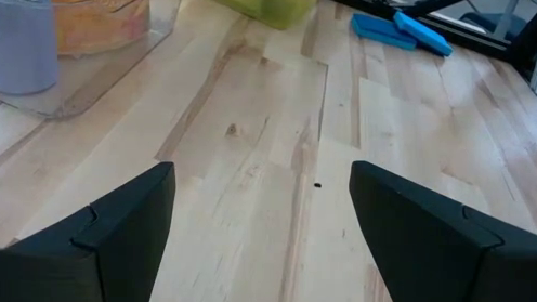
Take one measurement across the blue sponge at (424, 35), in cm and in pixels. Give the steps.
True size ~ 11.4 cm
Edge pixels: (394, 16), (451, 52)
Size in pixels = sqrt((451 - 394)**2 + (52 - 16)**2) = 67 px
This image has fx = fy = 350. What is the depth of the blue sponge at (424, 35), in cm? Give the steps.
Depth = focal length * true size / size in pixels = 350 * 11.4 / 67 = 59.6 cm
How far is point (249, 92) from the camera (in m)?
0.381
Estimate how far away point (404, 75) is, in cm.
51.5
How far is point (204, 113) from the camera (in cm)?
33.6
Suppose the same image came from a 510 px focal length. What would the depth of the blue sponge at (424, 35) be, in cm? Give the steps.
Depth = focal length * true size / size in pixels = 510 * 11.4 / 67 = 86.8 cm
